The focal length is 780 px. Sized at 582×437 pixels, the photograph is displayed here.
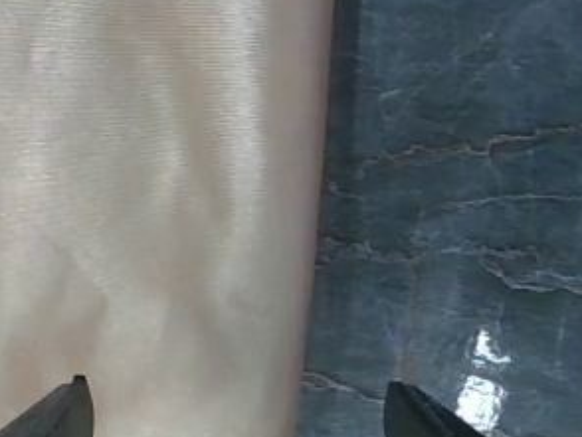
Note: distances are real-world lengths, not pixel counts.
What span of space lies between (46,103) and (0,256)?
0.042m

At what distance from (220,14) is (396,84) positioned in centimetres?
3.9

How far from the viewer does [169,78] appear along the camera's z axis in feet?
0.553

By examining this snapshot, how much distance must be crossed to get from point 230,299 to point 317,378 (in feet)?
0.093

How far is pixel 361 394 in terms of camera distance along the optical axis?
18.3 cm

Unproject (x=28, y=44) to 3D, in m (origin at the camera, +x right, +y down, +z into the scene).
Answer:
(-0.058, -0.038, 0.172)

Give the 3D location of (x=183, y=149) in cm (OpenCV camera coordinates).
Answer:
(-2.4, -1.5, 17.3)

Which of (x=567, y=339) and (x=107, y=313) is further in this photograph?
(x=107, y=313)

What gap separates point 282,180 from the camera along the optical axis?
6.72 inches

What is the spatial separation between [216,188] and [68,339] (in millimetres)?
58

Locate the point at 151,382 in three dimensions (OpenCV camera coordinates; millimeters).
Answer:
(-36, 42, 193)

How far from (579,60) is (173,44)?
0.081m

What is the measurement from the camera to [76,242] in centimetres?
18.5

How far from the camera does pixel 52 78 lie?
0.569ft

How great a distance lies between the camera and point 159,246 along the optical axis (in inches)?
7.13

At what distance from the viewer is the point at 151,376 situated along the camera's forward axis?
0.192 m

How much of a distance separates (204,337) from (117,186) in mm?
42

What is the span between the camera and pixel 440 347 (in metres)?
0.175

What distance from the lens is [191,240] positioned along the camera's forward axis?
179mm
